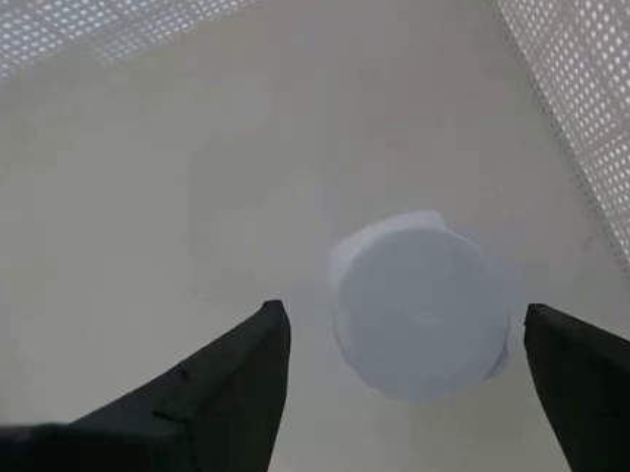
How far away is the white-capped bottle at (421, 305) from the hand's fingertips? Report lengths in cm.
0.4 centimetres

